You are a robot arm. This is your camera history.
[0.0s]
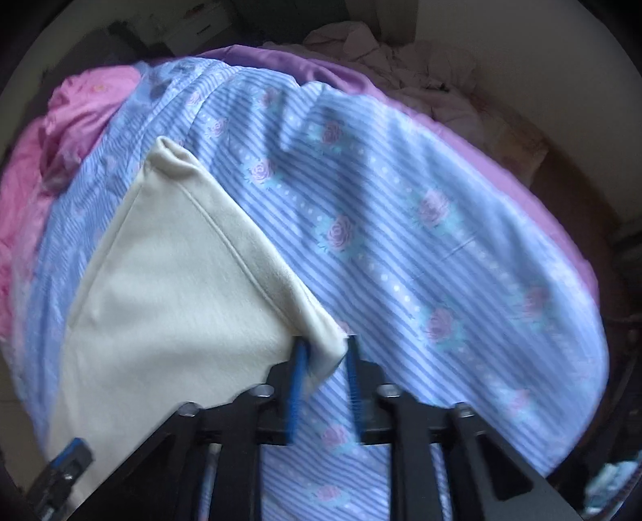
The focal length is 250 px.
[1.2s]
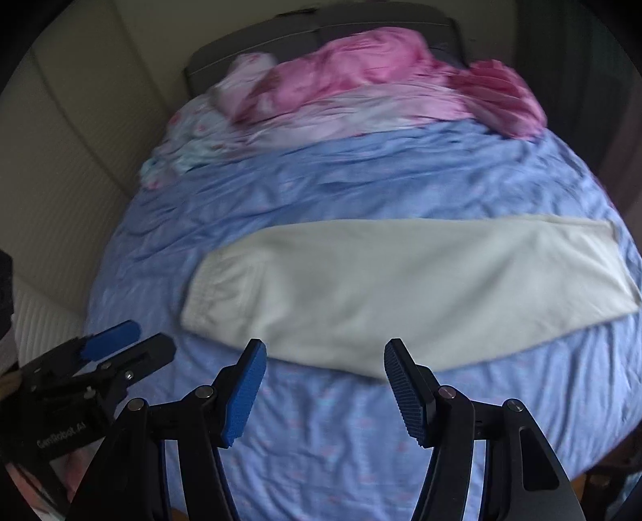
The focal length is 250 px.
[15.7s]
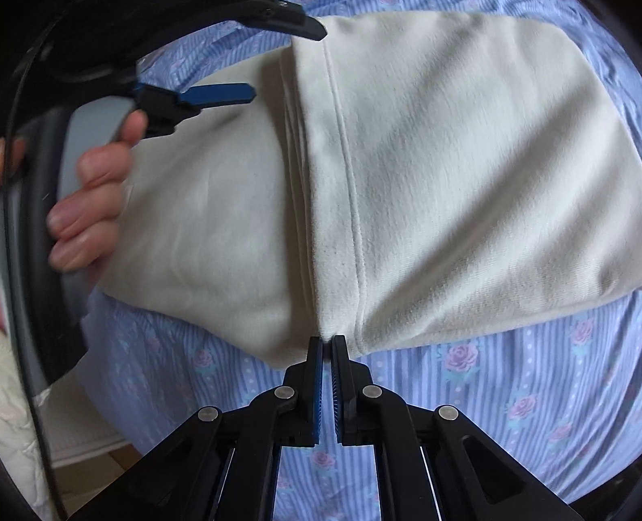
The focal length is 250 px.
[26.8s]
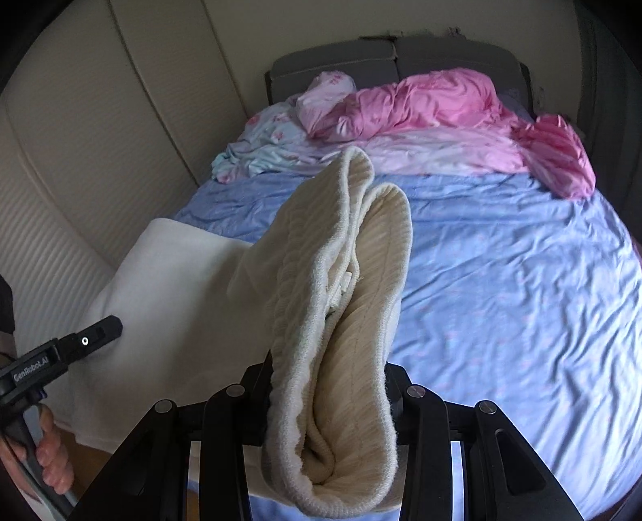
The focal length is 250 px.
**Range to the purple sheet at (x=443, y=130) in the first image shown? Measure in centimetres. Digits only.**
24.1

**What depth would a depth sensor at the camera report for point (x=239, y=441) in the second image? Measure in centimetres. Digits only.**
29.6

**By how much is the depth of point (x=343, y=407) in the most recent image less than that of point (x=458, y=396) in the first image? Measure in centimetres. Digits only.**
6.1

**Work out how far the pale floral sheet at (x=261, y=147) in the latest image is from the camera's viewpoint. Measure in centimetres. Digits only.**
92.9

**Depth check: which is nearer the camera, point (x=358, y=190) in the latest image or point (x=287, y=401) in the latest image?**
point (x=287, y=401) in the latest image

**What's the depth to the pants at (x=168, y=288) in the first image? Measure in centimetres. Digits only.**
17.1

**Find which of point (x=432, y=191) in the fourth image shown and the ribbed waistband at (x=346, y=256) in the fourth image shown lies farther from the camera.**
point (x=432, y=191) in the fourth image shown

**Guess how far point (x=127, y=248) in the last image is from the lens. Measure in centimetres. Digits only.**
110.3

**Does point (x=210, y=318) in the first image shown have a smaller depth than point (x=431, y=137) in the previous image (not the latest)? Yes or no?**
No

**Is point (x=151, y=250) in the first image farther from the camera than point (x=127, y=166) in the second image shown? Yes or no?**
No

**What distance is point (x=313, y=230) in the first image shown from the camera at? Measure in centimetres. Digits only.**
16.1

